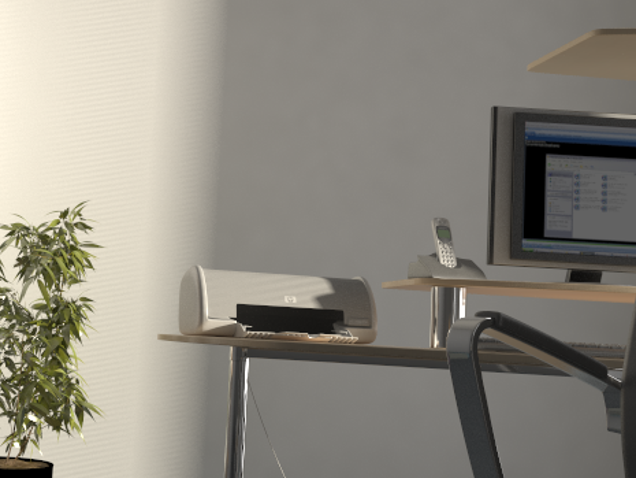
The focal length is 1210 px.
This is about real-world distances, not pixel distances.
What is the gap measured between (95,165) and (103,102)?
0.75ft

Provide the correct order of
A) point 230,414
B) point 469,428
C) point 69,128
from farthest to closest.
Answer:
point 69,128, point 230,414, point 469,428

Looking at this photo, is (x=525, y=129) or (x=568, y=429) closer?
(x=525, y=129)

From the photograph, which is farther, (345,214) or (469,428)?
(345,214)

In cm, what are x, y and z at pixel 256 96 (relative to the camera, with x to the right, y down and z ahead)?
(-22, -52, 441)

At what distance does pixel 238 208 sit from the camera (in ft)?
14.3

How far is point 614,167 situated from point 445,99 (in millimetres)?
1695

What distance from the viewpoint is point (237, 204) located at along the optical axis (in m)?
4.37

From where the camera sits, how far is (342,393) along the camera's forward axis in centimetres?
441

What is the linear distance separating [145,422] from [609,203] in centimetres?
198

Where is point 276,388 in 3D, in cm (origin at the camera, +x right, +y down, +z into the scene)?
(-15, 53, 436)

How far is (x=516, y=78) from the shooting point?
15.2 ft

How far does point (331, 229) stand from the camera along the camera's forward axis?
14.6ft

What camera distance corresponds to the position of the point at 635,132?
2.94m

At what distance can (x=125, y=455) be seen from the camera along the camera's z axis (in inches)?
166

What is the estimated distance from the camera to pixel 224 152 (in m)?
4.37

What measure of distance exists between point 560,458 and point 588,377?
9.46ft

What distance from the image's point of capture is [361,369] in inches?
174

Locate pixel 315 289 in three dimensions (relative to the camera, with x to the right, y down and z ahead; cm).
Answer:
(-1, 12, 282)

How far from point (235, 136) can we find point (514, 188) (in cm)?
170

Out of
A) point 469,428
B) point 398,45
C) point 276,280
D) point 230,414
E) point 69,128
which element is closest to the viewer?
point 469,428

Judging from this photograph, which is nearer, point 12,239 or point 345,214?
point 12,239

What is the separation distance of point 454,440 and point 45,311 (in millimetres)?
1604
